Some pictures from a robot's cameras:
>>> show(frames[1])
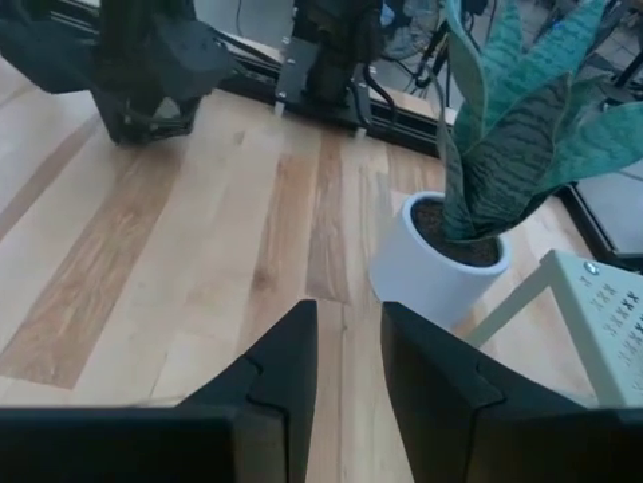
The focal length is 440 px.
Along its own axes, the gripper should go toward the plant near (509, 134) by 9.9 cm right and 3.0 cm up.
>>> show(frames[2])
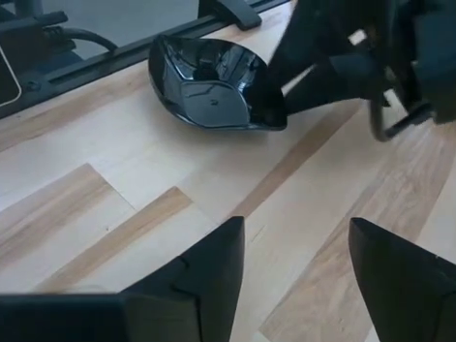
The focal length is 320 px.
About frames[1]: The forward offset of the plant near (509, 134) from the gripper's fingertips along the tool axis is 14.8 cm.
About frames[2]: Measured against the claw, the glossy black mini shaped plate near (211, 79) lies left.
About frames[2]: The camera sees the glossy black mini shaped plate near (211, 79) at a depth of 19.2 cm.
